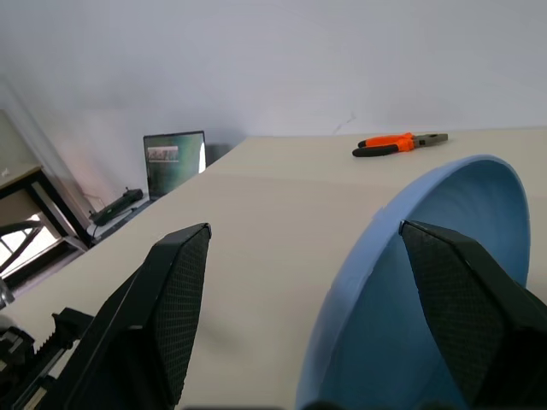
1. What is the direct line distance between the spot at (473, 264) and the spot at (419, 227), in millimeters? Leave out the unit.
24
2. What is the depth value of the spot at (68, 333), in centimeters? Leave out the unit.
21.5
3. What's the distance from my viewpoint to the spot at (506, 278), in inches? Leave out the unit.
2.6
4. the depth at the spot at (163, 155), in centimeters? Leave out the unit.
101.1
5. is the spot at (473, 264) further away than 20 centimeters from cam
no
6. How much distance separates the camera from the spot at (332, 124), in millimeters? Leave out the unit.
707
